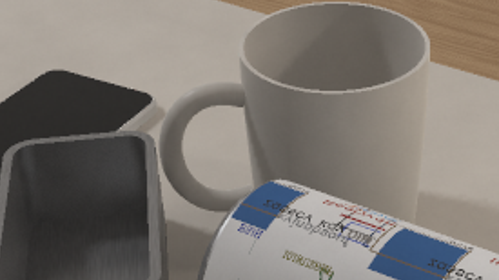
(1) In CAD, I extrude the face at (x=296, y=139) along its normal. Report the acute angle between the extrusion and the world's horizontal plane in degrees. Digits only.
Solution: 1
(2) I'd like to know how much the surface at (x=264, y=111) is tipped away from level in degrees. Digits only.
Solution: 89
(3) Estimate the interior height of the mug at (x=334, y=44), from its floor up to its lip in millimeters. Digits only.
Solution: 91
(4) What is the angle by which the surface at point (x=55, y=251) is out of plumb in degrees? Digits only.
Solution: 90
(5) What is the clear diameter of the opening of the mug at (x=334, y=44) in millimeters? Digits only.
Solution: 76
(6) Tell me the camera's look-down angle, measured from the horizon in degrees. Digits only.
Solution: 33
